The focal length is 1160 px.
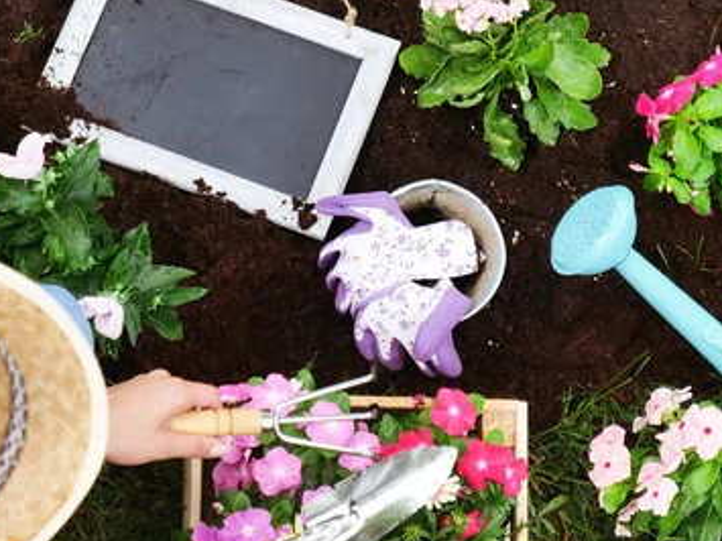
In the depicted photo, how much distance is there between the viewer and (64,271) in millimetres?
2062

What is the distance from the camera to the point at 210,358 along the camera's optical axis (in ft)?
7.90

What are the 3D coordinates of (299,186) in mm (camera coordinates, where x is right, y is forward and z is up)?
(-130, 2458, 179)

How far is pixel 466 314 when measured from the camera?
2.28 metres

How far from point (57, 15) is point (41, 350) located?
1.26 metres

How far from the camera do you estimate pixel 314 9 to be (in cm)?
255

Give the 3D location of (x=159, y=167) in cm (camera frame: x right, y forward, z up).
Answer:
(-42, 242, 22)

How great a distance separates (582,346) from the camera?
2494 millimetres

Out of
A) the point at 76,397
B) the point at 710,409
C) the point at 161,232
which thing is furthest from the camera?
the point at 161,232

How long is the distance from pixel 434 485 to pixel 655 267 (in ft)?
2.97

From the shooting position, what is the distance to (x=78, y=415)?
1.44m

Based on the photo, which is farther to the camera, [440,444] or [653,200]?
[653,200]

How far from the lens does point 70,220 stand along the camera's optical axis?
2.02m

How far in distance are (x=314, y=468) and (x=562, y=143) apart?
3.13ft

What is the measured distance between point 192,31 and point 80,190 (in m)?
0.59

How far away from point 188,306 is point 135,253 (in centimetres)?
34

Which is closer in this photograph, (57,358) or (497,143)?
(57,358)

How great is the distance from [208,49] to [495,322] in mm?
845

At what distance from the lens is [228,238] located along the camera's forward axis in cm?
242

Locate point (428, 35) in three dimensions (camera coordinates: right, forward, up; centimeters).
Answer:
(14, 241, 48)

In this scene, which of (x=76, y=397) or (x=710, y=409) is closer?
(x=76, y=397)

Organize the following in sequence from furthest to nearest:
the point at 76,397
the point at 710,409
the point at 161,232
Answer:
the point at 161,232
the point at 710,409
the point at 76,397

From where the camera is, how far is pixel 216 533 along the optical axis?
188cm
